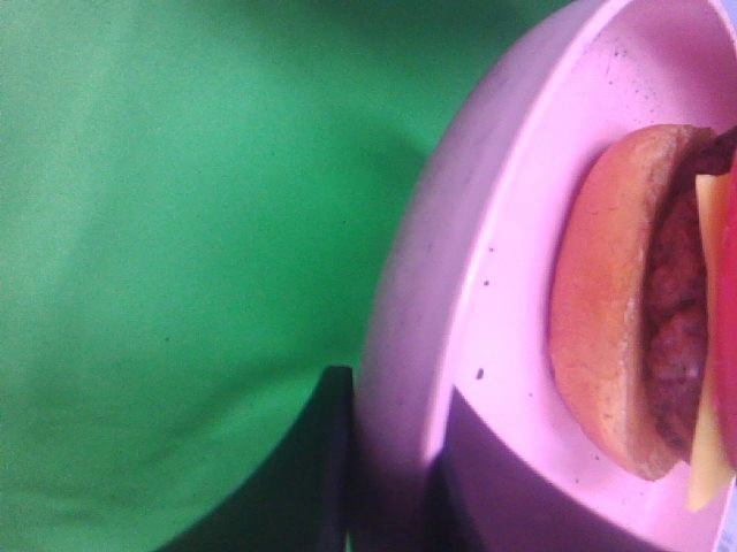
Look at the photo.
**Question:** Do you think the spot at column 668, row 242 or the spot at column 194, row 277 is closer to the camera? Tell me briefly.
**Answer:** Should be the spot at column 668, row 242.

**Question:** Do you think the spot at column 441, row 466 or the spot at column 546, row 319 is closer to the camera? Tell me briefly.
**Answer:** Should be the spot at column 441, row 466.

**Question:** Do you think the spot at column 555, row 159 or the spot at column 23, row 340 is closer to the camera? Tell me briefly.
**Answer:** Should be the spot at column 555, row 159.

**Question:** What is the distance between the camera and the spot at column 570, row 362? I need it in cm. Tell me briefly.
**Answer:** Depth: 15.6 cm.

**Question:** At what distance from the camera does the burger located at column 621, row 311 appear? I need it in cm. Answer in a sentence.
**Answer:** That's 14.3 cm.

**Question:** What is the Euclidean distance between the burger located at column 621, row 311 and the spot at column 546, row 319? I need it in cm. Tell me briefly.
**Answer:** approx 2.4 cm

